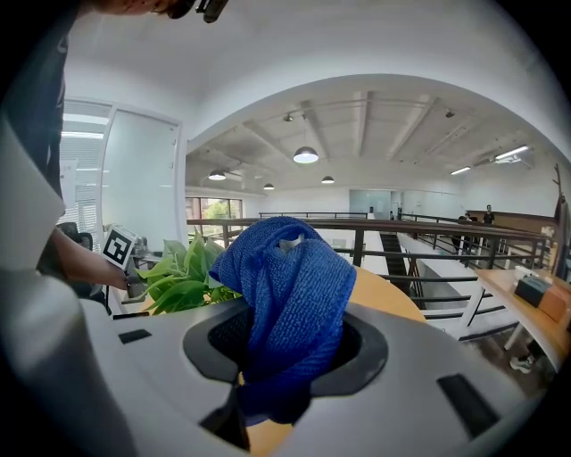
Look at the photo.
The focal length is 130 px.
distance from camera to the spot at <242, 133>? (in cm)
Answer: From the lens, the spot at <242, 133> is about 337.2cm away.
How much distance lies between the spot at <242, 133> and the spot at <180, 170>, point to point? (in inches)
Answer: The vector from the spot at <242, 133> to the spot at <180, 170> has a length of 110.4in.
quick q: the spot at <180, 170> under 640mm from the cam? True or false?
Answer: false
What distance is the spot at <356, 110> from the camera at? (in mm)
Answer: The estimated depth of the spot at <356, 110> from the camera is 2571mm.
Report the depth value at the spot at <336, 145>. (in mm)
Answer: In this image, the depth of the spot at <336, 145> is roughly 4612mm.
